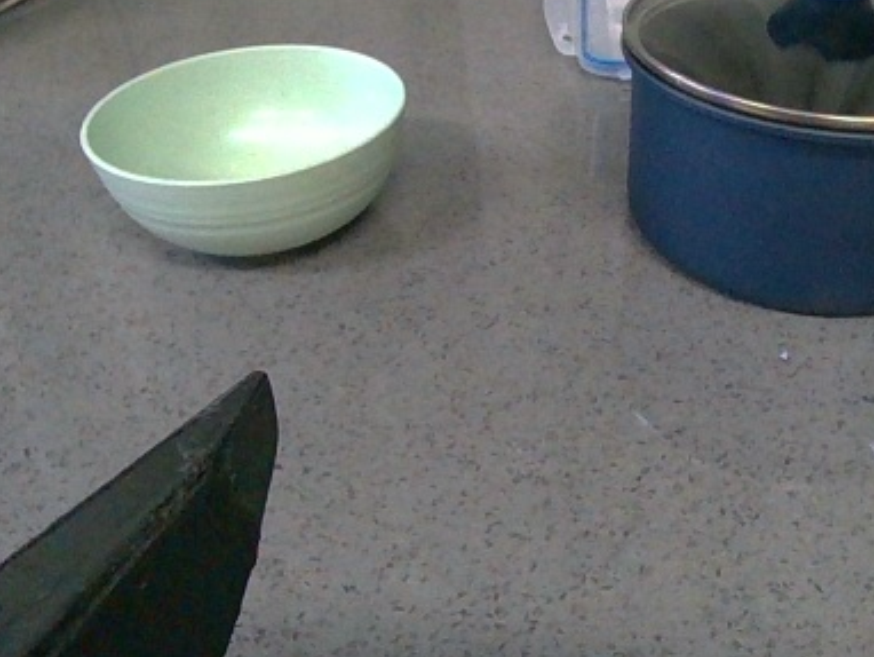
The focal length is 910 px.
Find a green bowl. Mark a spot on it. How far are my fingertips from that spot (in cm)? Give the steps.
Where the fingertips would meet: at (630, 399), depth ≈ 10.0 cm
Green bowl: at (245, 149), depth ≈ 43.3 cm
Ahead = object depth - fingertip depth = 43.3 - 10.0 = 33.3 cm
Right of the fingertips ≈ -15.7 cm
Down from the fingertips ≈ -4.4 cm
Distance = sqrt(ahead^2 + right^2 + down^2) = sqrt(33.3^2 + (-15.7)^2 + (-4.4)^2) = 37.1 cm
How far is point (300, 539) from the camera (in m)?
0.262
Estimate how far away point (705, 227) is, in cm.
34.8
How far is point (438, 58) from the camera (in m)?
0.572
